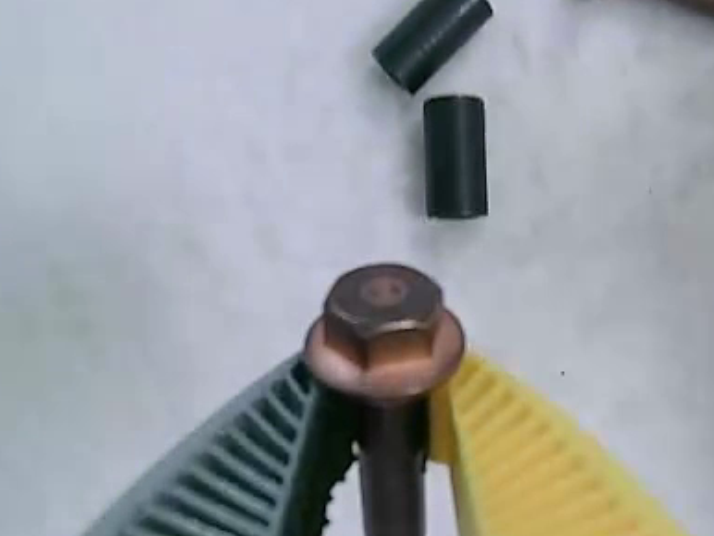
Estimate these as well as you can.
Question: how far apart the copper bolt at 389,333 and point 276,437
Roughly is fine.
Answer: 0.02 m

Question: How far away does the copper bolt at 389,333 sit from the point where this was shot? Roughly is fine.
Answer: 0.11 m

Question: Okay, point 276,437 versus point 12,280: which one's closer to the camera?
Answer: point 276,437

